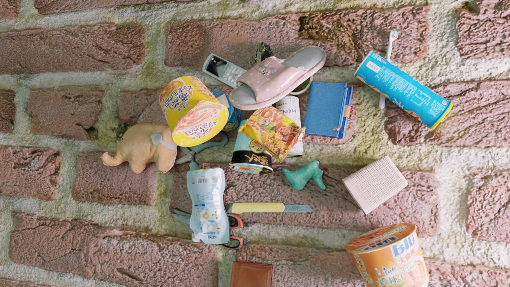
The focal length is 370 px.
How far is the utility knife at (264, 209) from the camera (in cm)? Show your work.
Edges: (227, 208), (311, 208)
Actual size across the view ≈ 20.8 cm
Size in pixels = 311 − 227 = 84 px
Distance from the camera = focal length × actual size ÷ size in pixels = 370 × 20.8 ÷ 84 = 91.6 cm
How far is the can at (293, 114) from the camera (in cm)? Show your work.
Edges: (286, 95), (293, 157)
Actual size across the view ≈ 15.1 cm
Size in pixels = √((293 − 286)² + (157 − 95)²) = 62 px
Distance from the camera = focal length × actual size ÷ size in pixels = 370 × 15.1 ÷ 62 = 90.1 cm
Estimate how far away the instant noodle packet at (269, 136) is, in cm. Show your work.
Edges: (251, 115), (293, 147)
Actual size across the view ≈ 12.2 cm
Size in pixels = √((293 − 251)² + (147 − 115)²) = 53 px
Distance from the camera = focal length × actual size ÷ size in pixels = 370 × 12.2 ÷ 53 = 85.2 cm
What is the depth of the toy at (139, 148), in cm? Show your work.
Edges: (101, 155), (176, 155)
Actual size across the view ≈ 20.6 cm
Size in pixels = 176 − 101 = 75 px
Distance from the camera = focal length × actual size ÷ size in pixels = 370 × 20.6 ÷ 75 = 101.6 cm
